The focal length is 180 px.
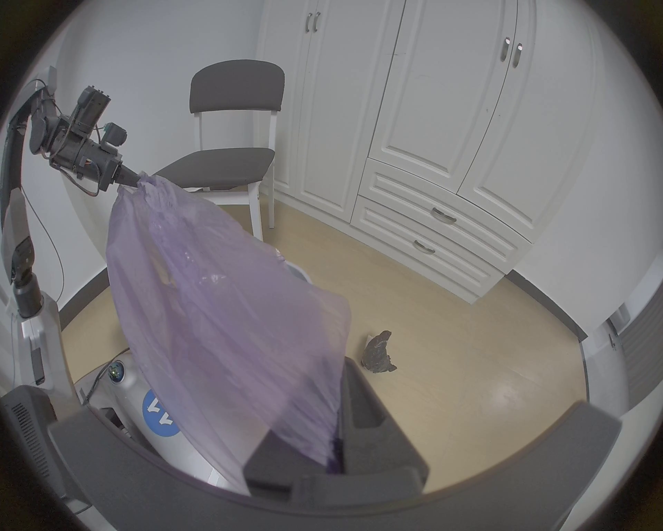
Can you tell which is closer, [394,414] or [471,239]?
[394,414]

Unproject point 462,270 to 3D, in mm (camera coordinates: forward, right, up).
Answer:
(732, 618, -18)

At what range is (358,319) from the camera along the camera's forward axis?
0.670m

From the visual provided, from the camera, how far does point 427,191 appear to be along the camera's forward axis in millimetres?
640

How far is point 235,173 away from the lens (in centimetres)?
41.4

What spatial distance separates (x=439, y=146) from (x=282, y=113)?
2.599 ft

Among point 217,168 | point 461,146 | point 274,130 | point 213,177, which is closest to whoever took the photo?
point 213,177

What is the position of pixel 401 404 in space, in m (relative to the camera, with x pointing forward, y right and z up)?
(0.467, 0.225, -0.445)

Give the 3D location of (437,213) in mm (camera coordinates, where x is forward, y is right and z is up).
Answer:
(666, 441, 219)

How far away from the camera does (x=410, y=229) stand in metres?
0.785

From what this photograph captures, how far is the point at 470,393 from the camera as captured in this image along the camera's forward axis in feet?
1.616

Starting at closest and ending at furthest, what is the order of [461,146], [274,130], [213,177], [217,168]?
[213,177] → [217,168] → [461,146] → [274,130]

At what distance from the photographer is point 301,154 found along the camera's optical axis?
0.861 meters

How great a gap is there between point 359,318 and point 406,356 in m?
0.228

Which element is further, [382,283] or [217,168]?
[382,283]

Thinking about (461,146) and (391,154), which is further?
(391,154)

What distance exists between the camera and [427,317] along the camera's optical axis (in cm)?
72.2

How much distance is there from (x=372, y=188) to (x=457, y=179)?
1.183 feet

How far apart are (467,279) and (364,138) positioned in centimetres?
80.2

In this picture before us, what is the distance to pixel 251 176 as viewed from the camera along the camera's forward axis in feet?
1.352

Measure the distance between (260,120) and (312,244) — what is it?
83.1cm

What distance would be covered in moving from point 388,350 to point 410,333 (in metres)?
0.129

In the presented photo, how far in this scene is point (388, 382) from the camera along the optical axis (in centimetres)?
51.7
